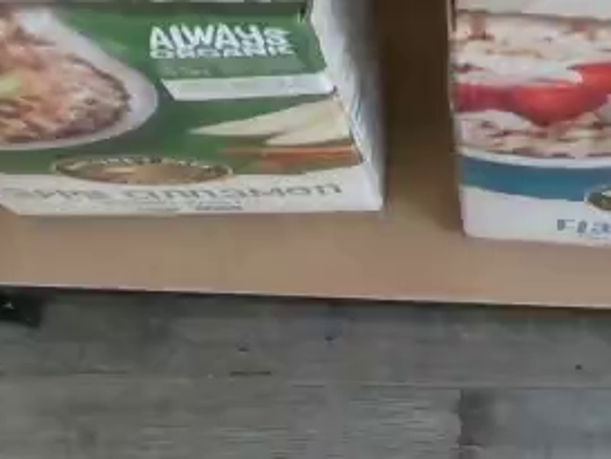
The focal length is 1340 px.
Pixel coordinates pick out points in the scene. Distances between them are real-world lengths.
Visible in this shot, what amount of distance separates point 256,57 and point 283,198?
5.68 inches

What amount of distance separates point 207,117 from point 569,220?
12.6cm

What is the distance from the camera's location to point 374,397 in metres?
0.537

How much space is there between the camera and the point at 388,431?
53.4 centimetres

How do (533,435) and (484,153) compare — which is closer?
(484,153)

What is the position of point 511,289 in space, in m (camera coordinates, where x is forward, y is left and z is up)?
(0.460, -0.071, -0.021)

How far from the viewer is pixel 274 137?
35.7cm

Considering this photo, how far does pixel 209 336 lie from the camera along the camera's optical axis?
551 millimetres

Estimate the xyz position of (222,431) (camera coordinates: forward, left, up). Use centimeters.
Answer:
(54.5, 3.2, -8.0)

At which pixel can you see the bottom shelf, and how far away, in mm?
(408, 272), 464 mm

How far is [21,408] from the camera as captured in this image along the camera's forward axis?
558 millimetres

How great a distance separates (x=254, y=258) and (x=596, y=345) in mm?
149

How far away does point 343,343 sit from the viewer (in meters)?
0.543

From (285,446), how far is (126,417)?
6.5 cm

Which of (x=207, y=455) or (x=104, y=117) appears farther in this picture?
(x=207, y=455)

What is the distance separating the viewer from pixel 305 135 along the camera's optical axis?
35.6 centimetres

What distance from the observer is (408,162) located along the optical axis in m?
0.468

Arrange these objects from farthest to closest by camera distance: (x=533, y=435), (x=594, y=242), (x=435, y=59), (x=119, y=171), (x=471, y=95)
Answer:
(x=533, y=435), (x=435, y=59), (x=594, y=242), (x=119, y=171), (x=471, y=95)
